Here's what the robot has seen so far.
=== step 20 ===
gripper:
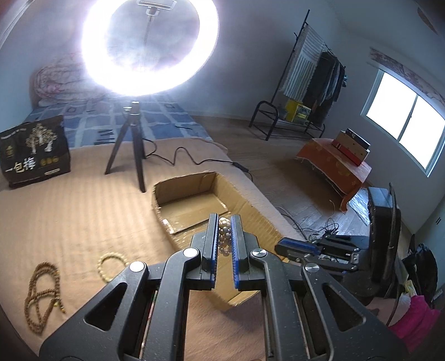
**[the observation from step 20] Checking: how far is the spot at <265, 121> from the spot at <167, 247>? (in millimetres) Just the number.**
2316

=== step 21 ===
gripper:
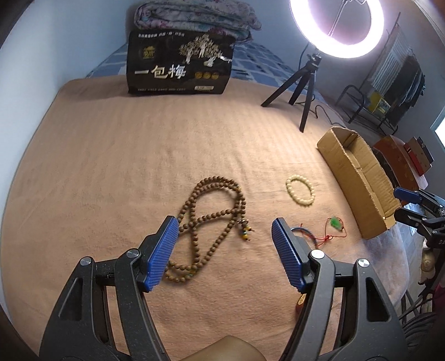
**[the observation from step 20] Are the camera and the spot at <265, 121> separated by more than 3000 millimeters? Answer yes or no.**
No.

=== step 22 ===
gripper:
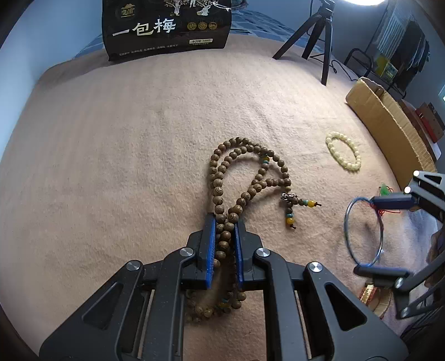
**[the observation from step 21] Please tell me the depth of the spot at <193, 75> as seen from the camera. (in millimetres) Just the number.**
326

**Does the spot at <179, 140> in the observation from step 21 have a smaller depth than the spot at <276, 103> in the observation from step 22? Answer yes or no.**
No.

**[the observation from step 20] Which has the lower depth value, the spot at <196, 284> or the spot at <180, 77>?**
spot at <196, 284>

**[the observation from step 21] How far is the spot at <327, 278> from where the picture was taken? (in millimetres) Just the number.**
55

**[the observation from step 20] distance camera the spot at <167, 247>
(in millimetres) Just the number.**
289

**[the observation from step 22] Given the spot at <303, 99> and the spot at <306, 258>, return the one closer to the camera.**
spot at <306, 258>

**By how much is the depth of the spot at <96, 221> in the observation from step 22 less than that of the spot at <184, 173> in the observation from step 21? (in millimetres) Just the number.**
134

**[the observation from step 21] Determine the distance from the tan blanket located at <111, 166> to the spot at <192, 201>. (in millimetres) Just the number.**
133

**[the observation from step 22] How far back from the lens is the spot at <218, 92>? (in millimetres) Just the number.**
192

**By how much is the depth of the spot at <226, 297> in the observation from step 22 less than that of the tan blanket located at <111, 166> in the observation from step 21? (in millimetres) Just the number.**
116

